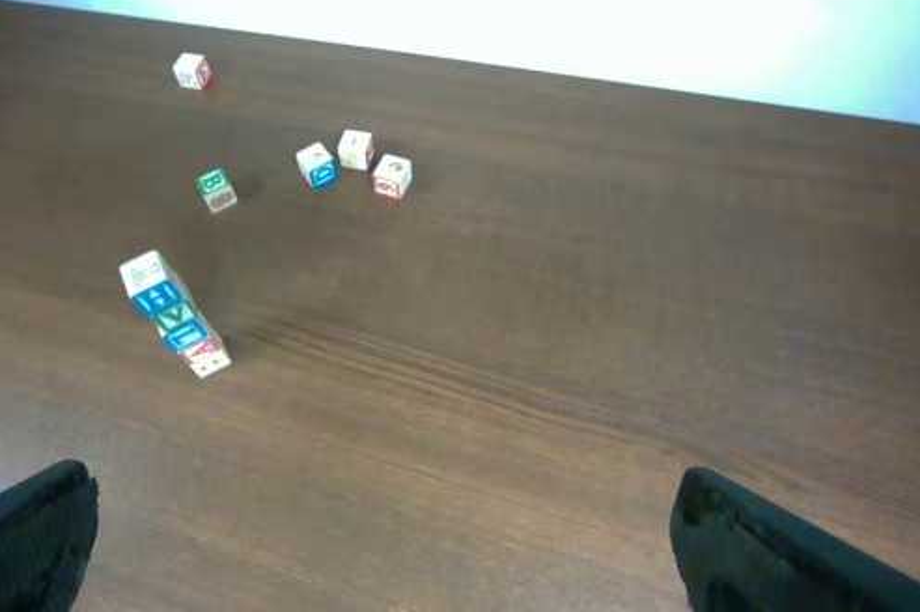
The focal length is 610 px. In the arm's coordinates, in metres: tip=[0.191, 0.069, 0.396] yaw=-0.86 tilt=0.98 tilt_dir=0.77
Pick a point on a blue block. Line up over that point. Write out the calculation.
Blue block: at (155, 297)
Going straight down, the gripper lands at: (429, 611)
Offset right in the picture ≈ -0.190 m
Offset up in the picture ≈ 0.192 m
Picture right, in the arm's axes = (cos(yaw), sin(yaw)) = (cos(-0.86), sin(-0.86)) = (0.652, -0.758)
Picture up, in the arm's axes = (-sin(yaw), cos(yaw)) = (0.758, 0.652)
Move = offset right · picture right + offset up · picture up = -0.190 · (0.652, -0.758) + 0.192 · (0.758, 0.652) = (0.022, 0.269) m
Target = tip + move = (0.191, 0.069) + (0.022, 0.269) = (0.213, 0.338) m
Distance to move = √(0.022² + 0.269²) = 0.270 m
Lined up to begin with (within 0.02 m)? 0.270 ≥ 0.02, so no
